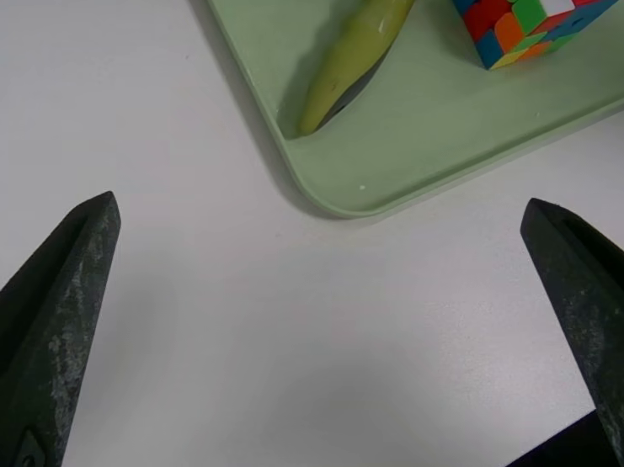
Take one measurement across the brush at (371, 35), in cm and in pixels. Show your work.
Real size ≈ 2.6 cm
Endpoints: (346, 21), (391, 46)
Apparent size = √((391 − 346)² + (46 − 21)²) = 51 px
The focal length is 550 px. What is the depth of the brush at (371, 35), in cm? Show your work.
Depth = focal length × real size / apparent size = 550 × 2.6 / 51 = 28.0 cm
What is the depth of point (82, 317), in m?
0.099
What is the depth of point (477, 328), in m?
0.286
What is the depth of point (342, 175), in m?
0.286
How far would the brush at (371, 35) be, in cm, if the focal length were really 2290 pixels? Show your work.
Depth = focal length × real size / apparent size = 2290 × 2.6 / 51 = 116.7 cm
